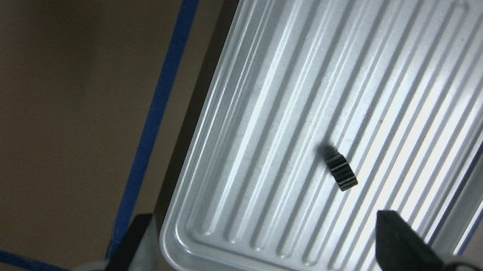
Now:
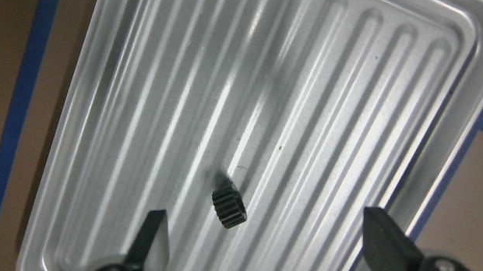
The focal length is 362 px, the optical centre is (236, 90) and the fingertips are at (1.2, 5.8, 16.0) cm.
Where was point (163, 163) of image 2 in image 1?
[281, 140]
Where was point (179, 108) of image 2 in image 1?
[296, 92]
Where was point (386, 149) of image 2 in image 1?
[470, 117]
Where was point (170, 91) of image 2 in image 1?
[289, 77]
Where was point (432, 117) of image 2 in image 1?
out of view
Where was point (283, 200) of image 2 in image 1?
[383, 166]
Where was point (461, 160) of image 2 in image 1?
out of view
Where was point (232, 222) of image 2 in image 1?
[347, 185]
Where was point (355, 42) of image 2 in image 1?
[445, 27]
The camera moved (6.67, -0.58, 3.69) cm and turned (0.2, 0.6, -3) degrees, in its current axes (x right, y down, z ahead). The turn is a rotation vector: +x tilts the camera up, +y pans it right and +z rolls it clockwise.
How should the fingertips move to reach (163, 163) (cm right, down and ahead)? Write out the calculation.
Same point in image 1: (281, 140)
Lens distortion: small
Without the rotation = (281, 140) rotated by (-0.2, -0.6, 3) degrees = (274, 143)
Disparity in x = 274 - 163 = 111 px
Pixels from centre = 274 - 236 = 38 px
Depth = (focal length * move right - pixels from centre * move ahead) / disparity = (362 * 6.67 - 38 * 3.69) / 111 = (2414.54 - 140.22) / 111 = 2274.32 / 111 = 20.5 cm
Right of the camera = (x - centre x) * depth / focal length = (163 - 236) * 20.5 / 362 = -4.1 cm
Down from the camera = (y - centre y) * depth / focal length = (163 - 90) * 20.5 / 362 = 4.1 cm
Offset = (right, down, depth) - fingertips = (-4.1, 4.1, 20.5) - (1.2, 5.8, 16.0) = (-5.3, -1.7, 4.5) cm
Between the fingers? no
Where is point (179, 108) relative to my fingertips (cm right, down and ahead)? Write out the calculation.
Same point in image 1: (296, 92)
Lens distortion: small
Without the rotation = (296, 92) rotated by (-0.2, -0.6, 3) degrees = (292, 96)
Disparity in x = 292 - 179 = 113 px
Pixels from centre = 292 - 236 = 56 px
Depth = (focal length * move right - pixels from centre * move ahead) / disparity = (362 * 6.67 - 56 * 3.69) / 113 = (2414.54 - 206.64) / 113 = 2207.9 / 113 = 19.5 cm
Right of the camera = (x - centre x) * depth / focal length = (179 - 236) * 19.5 / 362 = -3.1 cm
Down from the camera = (y - centre y) * depth / focal length = (108 - 90) * 19.5 / 362 = 1.0 cm
Offset = (right, down, depth) - fingertips = (-3.1, 1.0, 19.5) - (1.2, 5.8, 16.0) = (-4.3, -4.8, 3.5) cm
Between the fingers? no
